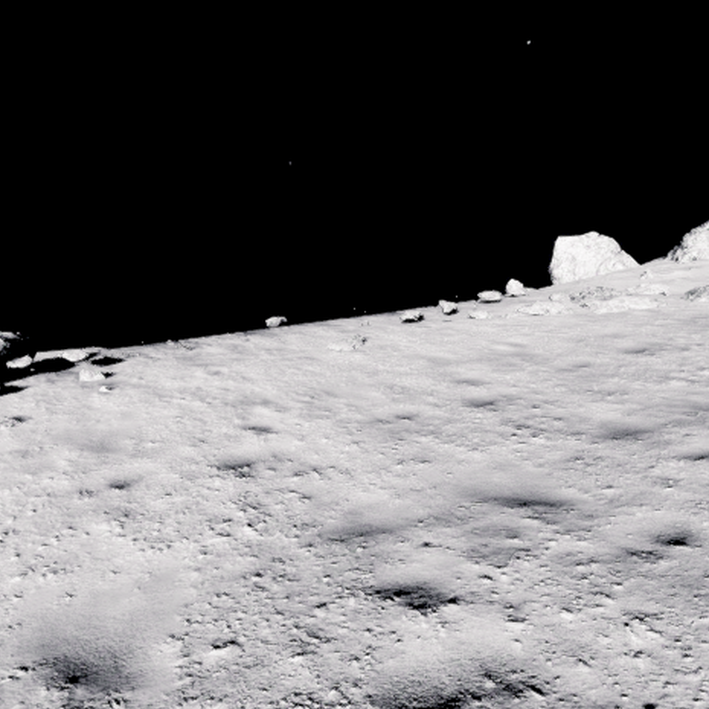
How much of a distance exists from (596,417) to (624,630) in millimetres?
4727

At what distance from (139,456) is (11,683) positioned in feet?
11.7

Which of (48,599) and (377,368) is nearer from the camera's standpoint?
(48,599)

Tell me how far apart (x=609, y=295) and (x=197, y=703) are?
46.9 ft

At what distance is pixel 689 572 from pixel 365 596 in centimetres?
248

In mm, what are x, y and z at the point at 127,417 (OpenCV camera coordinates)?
(-3683, 1056, 7900)

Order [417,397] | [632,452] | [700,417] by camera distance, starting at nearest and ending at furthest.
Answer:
[632,452] → [700,417] → [417,397]

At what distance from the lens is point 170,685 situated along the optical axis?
2.99 meters

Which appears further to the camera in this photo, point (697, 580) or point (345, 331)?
point (345, 331)

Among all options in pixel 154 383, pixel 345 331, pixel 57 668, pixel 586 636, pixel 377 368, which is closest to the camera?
pixel 586 636

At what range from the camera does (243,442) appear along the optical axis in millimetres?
6887

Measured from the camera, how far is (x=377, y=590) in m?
3.73

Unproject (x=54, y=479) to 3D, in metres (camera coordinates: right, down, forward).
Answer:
(-3.76, 1.59, 6.04)

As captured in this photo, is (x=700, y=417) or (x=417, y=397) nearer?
(x=700, y=417)

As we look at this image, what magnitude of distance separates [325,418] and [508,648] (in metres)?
4.99

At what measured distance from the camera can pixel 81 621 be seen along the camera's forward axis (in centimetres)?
375

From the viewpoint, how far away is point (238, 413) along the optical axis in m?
7.93

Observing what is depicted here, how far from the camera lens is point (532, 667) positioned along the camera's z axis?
9.24 feet

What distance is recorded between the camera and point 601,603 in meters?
3.31

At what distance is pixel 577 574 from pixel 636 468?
2360 millimetres

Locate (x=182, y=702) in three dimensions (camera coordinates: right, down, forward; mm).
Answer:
(-1066, 2157, 2846)

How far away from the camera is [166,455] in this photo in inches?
259

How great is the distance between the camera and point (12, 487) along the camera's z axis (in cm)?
588
